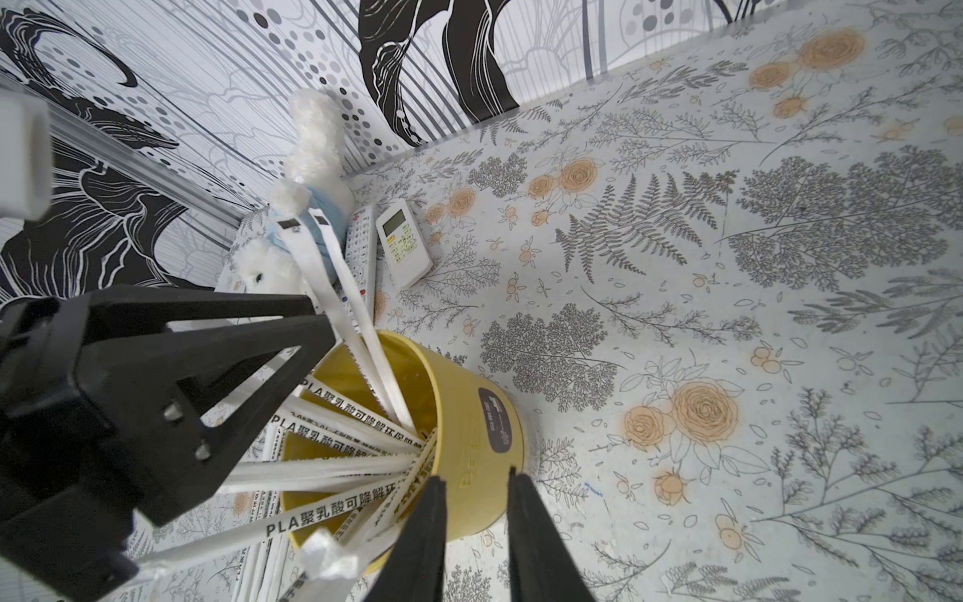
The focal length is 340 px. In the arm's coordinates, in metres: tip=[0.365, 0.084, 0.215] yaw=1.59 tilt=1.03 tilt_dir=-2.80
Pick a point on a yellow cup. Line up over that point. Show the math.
Yellow cup: at (453, 400)
Spot straight below the gripper: (602, 494)
Gap right in the picture ≈ -0.041 m
Gap up in the picture ≈ 0.039 m
Picture right, in the arm's axes = (cos(yaw), sin(yaw)) = (cos(1.59), sin(1.59)) = (-0.019, 1.000)
Picture up, in the arm's axes = (-sin(yaw), cos(yaw)) = (-1.000, -0.019)
Move = gap right * picture right + gap up * picture up = -0.041 * (-0.019, 1.000) + 0.039 * (-1.000, -0.019) = (-0.038, -0.042) m
Goal = tip + move = (0.365, 0.084) + (-0.038, -0.042) = (0.327, 0.042) m
Distance to move = sqrt((-0.038)^2 + (-0.042)^2) = 0.057 m
Lined up already (within 0.02 m)? 0.057 >= 0.02, so no
